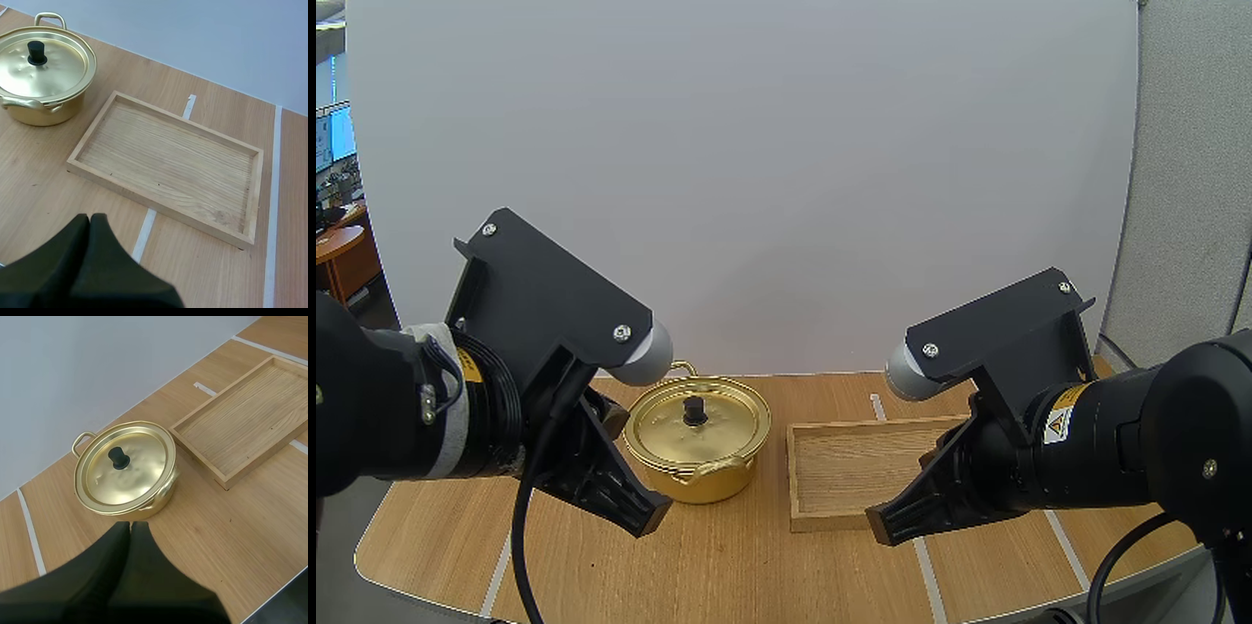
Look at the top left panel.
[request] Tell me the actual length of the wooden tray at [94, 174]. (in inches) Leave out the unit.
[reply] 10.2
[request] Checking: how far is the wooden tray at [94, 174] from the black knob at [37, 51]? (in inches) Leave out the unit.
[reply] 7.3
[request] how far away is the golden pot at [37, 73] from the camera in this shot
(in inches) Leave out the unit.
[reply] 13.6
